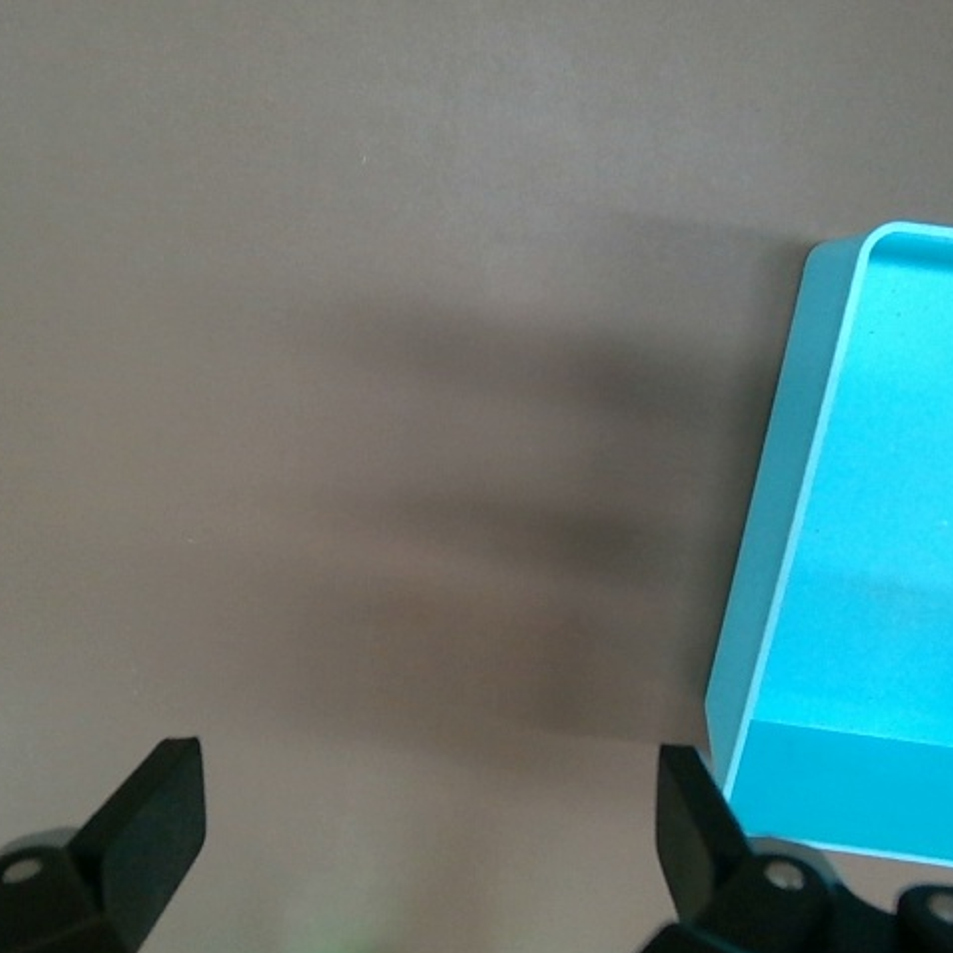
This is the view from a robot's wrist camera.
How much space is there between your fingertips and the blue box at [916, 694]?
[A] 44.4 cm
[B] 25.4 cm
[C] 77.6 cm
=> [A] 44.4 cm
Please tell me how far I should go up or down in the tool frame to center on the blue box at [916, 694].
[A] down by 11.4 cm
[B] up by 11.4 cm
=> [A] down by 11.4 cm
